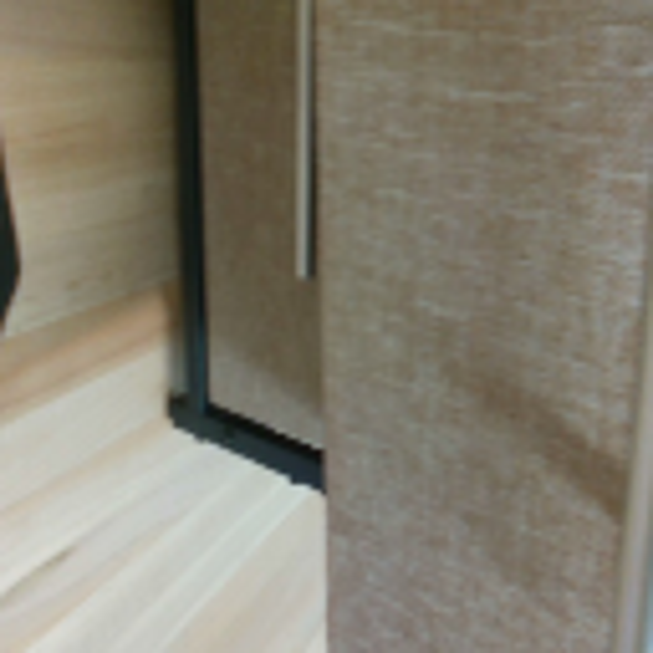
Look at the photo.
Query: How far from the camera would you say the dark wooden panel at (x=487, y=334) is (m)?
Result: ~0.17 meters
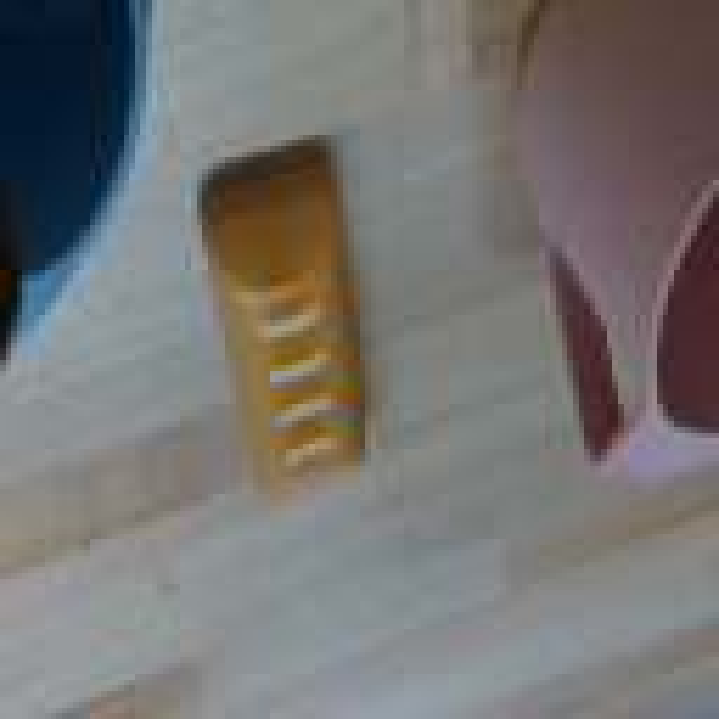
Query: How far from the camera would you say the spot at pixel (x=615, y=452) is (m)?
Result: ~0.21 meters
